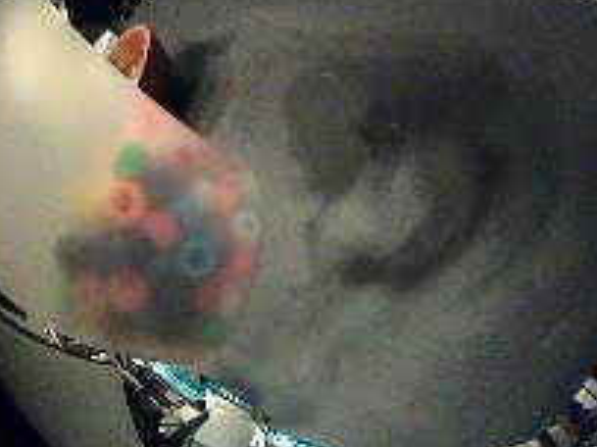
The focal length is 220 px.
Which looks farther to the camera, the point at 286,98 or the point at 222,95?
the point at 222,95

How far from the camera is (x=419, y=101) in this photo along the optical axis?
0.175m

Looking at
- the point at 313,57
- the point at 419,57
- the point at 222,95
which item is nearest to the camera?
the point at 419,57

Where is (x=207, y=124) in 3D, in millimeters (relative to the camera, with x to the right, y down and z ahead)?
(-124, -122, 265)

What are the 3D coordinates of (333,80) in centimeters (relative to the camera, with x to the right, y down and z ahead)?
(3.5, -15.1, 20.3)

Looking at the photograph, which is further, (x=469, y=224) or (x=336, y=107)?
(x=336, y=107)

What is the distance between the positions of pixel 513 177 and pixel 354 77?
19.5 centimetres

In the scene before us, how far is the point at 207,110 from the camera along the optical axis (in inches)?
10.43

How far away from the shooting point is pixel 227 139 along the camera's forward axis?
256mm

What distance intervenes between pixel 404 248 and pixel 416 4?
291mm

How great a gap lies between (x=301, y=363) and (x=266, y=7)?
1.559ft

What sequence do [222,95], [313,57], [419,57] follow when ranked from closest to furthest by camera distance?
1. [419,57]
2. [313,57]
3. [222,95]

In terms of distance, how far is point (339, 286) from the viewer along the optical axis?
0.724 feet

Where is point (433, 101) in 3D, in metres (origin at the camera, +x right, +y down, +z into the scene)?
(0.133, -0.114, 0.169)

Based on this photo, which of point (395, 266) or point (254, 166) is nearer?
point (395, 266)

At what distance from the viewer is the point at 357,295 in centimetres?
21.6

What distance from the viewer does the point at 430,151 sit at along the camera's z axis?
0.580 ft

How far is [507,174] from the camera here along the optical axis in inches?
5.97

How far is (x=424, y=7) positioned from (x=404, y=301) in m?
0.339

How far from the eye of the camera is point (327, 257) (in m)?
0.222

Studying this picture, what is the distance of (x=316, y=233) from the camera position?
224 mm

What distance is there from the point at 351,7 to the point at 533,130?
266 millimetres

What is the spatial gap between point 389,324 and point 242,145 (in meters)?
0.251
